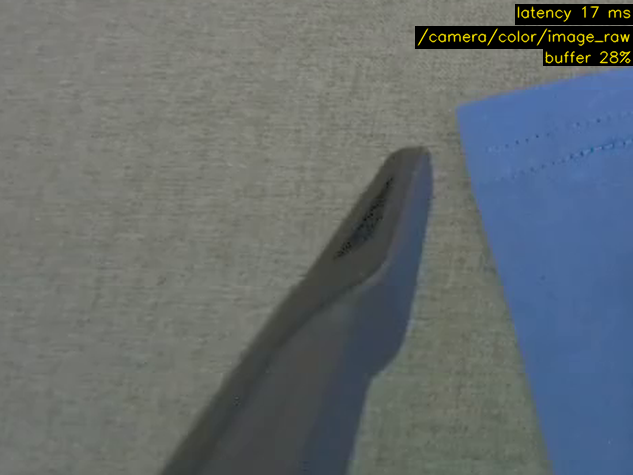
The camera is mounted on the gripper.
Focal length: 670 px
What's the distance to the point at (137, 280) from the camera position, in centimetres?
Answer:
19.2cm
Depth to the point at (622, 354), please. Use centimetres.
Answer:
13.5cm
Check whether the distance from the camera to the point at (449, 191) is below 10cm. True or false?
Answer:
False
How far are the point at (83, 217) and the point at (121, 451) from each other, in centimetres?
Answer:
6.1cm
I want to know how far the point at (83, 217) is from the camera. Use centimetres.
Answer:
20.5cm
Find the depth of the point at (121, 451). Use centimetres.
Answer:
18.3cm
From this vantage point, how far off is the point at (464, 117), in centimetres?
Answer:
16.1cm
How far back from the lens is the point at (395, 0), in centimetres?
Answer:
17.9cm
